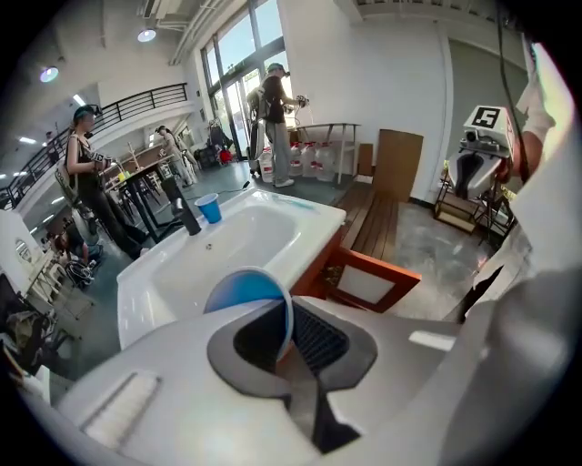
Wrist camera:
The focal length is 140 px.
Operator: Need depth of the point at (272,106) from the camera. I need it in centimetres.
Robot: about 116.1 centimetres
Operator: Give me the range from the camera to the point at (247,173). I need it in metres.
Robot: about 2.683 metres
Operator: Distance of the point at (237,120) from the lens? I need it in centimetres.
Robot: about 317.4 centimetres
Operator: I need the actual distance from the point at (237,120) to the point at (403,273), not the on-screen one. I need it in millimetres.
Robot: about 4690 millimetres
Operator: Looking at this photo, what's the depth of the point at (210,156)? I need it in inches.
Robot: about 155.6 inches
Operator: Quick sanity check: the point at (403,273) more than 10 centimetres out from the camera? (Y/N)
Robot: Y
